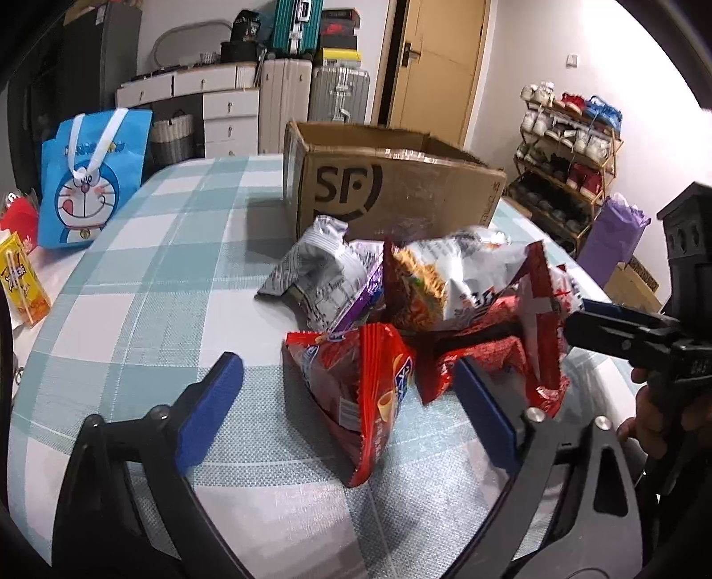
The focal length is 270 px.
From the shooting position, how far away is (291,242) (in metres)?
0.373

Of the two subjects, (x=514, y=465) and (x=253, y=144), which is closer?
(x=514, y=465)

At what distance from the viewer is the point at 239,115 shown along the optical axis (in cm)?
179.4

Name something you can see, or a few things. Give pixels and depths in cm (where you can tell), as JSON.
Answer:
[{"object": "open SF cardboard box", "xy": [392, 196], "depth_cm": 30.8}, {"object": "blue cartoon tote bag", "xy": [94, 178]}, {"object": "red crisp packet", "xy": [361, 392]}, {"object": "yellow carton", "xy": [22, 285]}, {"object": "shoe rack", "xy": [568, 151], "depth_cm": 141.2}, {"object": "yellow-brown door", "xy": [436, 63], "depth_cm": 203.7}]

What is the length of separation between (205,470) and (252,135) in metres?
2.349

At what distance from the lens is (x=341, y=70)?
1.688m

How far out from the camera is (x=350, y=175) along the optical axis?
28.0cm

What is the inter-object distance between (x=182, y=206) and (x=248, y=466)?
45.8 cm

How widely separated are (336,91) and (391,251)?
219.0 cm

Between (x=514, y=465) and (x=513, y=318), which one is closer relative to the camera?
(x=514, y=465)

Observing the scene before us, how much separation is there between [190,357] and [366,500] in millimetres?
191

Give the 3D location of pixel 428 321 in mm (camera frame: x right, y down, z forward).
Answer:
(62, 31, 204)

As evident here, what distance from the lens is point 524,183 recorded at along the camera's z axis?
1994mm

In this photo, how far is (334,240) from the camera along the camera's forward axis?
0.246 m

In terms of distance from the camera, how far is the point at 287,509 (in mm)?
134

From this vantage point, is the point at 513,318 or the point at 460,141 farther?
the point at 460,141

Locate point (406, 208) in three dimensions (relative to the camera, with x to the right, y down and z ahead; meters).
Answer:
(0.071, -0.089, 0.324)

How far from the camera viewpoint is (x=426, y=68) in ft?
6.763
